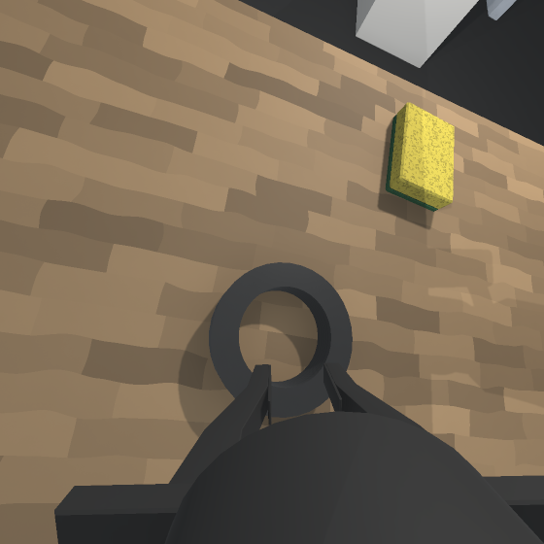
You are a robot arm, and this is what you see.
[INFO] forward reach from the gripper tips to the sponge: 0.187 m
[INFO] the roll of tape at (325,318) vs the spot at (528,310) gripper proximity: the roll of tape
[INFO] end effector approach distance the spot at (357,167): 0.188 m
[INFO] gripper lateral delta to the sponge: right: 0.155 m
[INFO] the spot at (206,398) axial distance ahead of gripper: 0.072 m
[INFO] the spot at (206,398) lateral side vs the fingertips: left
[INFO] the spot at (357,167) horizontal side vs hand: right
